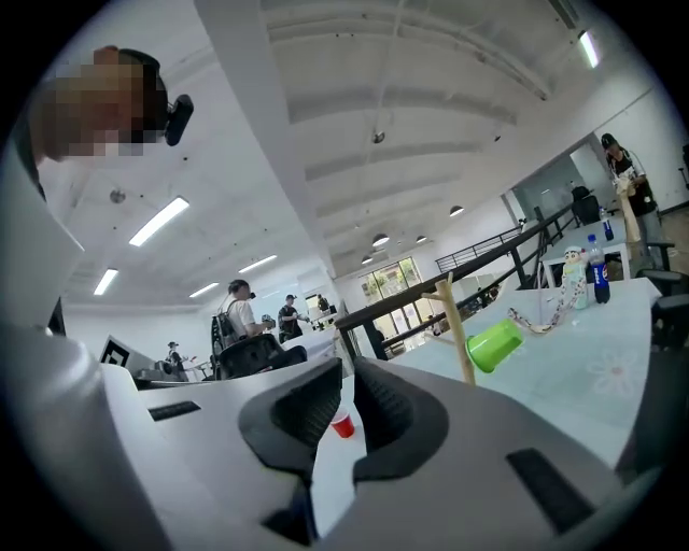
how far away is the spot at pixel <234, 169> from the camera in this shot
a. 2.21 metres b. 4.78 metres
-> a. 2.21 metres
Could you tell me how far apart the spot at pixel <324, 197> and the spot at pixel <473, 343> really are?
a. 4.53 metres b. 12.66 metres c. 7.57 metres
-> a. 4.53 metres
Estimate how far from the lens the spot at pixel <353, 411> is.
a. 0.84 metres b. 0.47 metres
-> b. 0.47 metres
